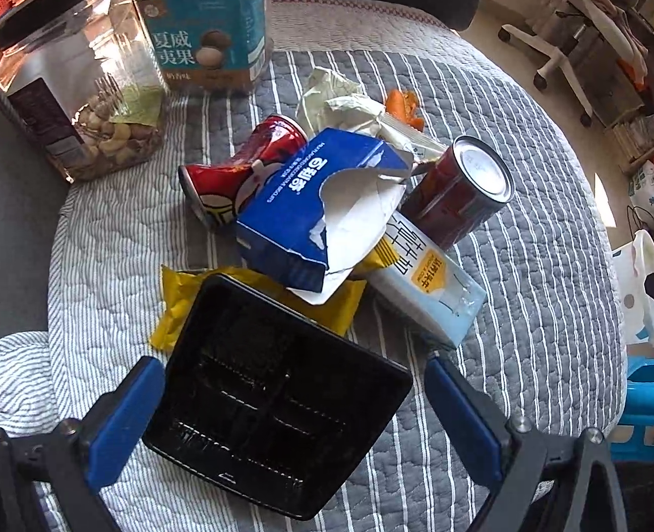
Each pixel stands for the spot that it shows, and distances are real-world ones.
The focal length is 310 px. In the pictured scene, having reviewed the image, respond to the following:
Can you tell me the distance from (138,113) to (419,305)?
0.830ft

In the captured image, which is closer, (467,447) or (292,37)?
(467,447)

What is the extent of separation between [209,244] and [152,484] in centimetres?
18.0

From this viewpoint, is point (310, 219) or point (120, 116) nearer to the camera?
point (310, 219)

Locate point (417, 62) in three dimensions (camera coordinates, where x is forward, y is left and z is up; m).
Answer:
(0.295, -0.112, 0.235)

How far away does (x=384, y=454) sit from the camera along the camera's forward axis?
18.8cm

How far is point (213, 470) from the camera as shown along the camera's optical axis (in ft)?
0.46

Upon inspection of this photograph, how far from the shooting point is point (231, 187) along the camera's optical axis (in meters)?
0.17

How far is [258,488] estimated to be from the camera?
0.474 ft

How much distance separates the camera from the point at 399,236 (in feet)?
0.63

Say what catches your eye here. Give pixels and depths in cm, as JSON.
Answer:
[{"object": "black plastic tray", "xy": [276, 424], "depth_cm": 15.8}, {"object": "dark red can", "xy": [458, 192], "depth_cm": 17.0}, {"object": "yellow wrapper", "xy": [180, 303], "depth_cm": 17.1}, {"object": "pale blue milk carton", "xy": [433, 283], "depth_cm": 18.9}, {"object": "crushed red can", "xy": [225, 182], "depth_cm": 16.9}, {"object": "orange peel", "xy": [403, 104], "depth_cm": 25.9}]

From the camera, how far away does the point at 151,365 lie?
9.0 cm

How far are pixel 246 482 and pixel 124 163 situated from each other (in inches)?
9.74

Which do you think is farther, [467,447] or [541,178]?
[541,178]

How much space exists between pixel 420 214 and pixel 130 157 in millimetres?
224

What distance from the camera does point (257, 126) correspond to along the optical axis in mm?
203

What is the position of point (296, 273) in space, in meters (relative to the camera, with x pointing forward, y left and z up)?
(0.161, 0.016, -0.004)

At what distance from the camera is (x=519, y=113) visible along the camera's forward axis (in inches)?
12.69
